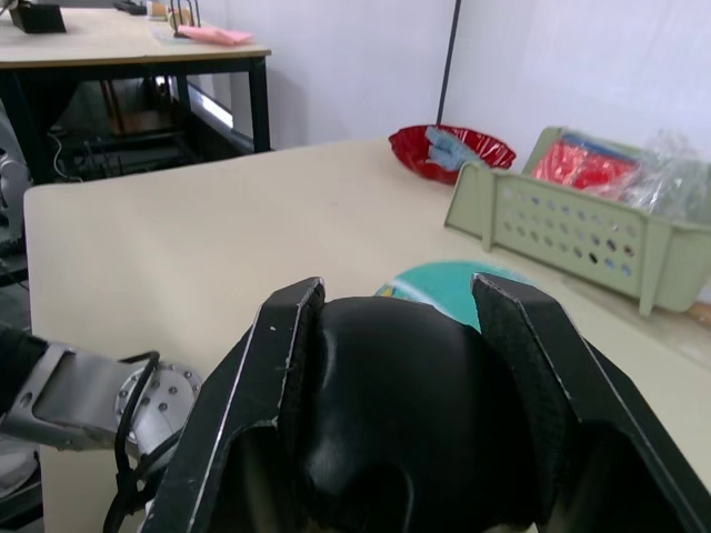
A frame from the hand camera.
**Question:** Given 0.032 meters, is the spot at 359,358 nearer the camera than that? True or false?
**Answer:** false

**Question:** Given 1.6 meters, is the spot at 527,52 nearer the camera than that? True or false?
**Answer:** true

**Question:** Given 0.094 meters, is the black handle seen at 394,412 nearer the camera than that? True or false?
**Answer:** true

**Question:** Given 0.1 meters, is the spot at 337,481 nearer the camera than that? True or false?
**Answer:** true

**Question:** Given 0.28 meters, is the spot at 634,164 nearer the camera than that? True or false?
**Answer:** false

